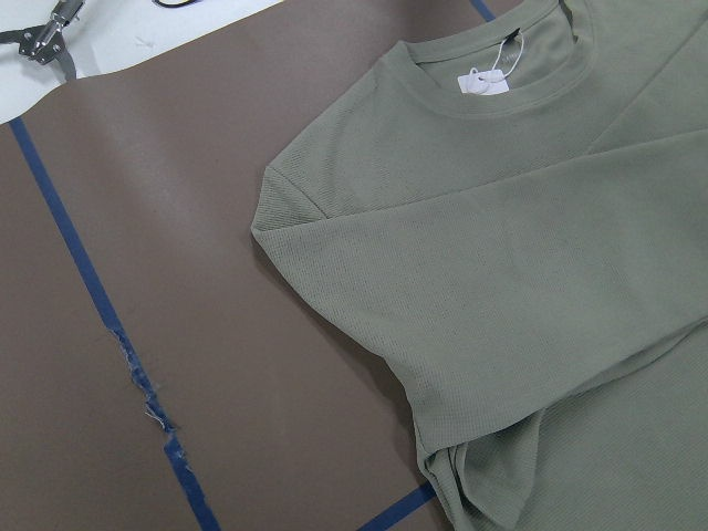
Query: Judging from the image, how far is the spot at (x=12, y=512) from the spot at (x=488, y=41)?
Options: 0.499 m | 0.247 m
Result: 0.499 m
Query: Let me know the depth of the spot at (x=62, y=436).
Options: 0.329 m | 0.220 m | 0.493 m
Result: 0.329 m
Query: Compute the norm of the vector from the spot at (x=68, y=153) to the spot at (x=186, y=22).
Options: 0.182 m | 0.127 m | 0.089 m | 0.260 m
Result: 0.260 m
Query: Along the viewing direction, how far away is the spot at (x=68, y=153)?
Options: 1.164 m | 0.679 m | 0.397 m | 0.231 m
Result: 0.397 m
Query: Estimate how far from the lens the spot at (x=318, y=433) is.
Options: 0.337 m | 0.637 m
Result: 0.337 m
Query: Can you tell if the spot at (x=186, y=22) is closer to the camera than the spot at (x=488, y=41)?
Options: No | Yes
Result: No
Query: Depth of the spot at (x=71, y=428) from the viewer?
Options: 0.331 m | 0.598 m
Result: 0.331 m
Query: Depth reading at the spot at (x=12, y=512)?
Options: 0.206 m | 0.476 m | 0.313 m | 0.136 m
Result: 0.313 m
